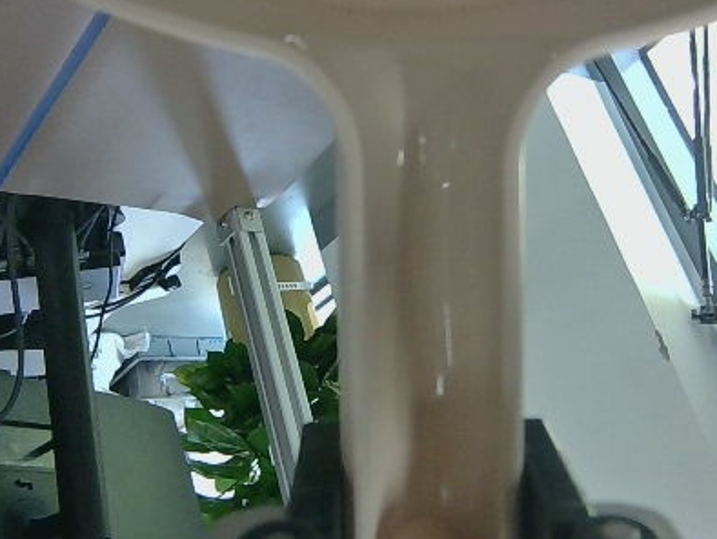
is the camera less than 4 in away from the surface at <370, 204> -> No
is the camera less than 59 in away from the surface at <95, 230> -> Yes
is the camera less than 10 in away from the surface at <57, 530> -> No
is the camera less than 15 in away from the surface at <139, 508> -> No
is the camera less than 40 in away from the surface at <632, 173> -> No
is the camera less than 60 in away from the surface at <35, 337> -> Yes
What's the z-distance of the surface at <554, 48> from the camera, in inches? Number only. -> 5.4
